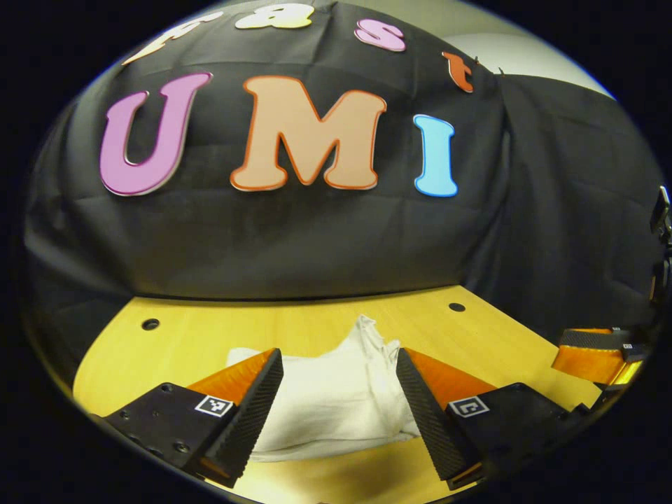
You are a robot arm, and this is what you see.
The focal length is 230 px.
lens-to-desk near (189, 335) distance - 391 millimetres
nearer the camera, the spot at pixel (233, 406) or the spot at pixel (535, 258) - The spot at pixel (233, 406)
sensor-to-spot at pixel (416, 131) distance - 517 millimetres
